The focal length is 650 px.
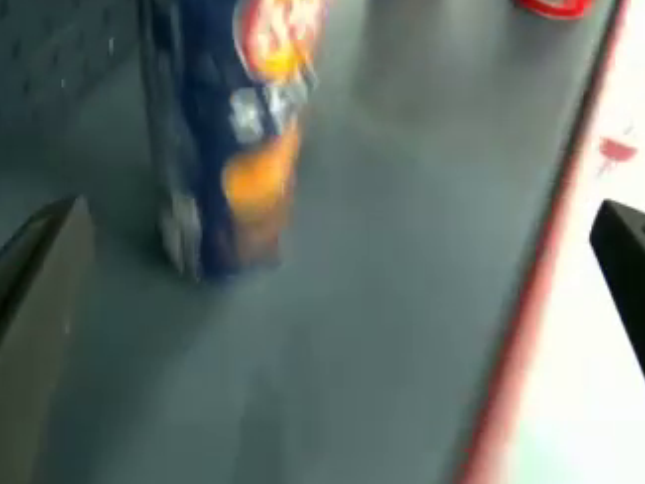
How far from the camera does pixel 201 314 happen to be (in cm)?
32.7

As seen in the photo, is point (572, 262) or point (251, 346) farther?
point (572, 262)

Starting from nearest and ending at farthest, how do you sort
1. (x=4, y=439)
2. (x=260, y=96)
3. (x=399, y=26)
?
(x=4, y=439) → (x=260, y=96) → (x=399, y=26)

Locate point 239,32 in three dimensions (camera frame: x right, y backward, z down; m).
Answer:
(-0.028, -0.215, -0.069)

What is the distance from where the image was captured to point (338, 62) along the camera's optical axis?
46.2 cm

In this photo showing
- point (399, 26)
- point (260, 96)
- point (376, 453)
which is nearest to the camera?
point (260, 96)

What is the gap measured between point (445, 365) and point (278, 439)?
90 millimetres

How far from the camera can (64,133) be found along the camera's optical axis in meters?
0.391

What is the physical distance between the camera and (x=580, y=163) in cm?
42.7

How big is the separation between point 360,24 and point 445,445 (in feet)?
1.058

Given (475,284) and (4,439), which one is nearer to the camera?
(4,439)

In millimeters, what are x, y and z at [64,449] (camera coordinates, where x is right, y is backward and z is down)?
(-113, -279, 91)

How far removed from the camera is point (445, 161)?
1.347ft

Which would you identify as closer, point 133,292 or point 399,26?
point 133,292

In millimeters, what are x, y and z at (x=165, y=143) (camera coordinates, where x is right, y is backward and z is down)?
(-65, -267, -40)

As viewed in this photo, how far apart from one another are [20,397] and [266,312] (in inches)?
9.51

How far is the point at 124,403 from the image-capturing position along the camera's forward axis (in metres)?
0.294

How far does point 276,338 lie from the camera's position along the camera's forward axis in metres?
0.323

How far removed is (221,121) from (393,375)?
0.151m

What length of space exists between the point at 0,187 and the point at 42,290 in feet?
0.973

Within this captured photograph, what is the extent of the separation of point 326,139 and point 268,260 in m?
0.108

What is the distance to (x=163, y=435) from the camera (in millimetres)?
288

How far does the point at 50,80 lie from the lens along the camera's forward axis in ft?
1.238
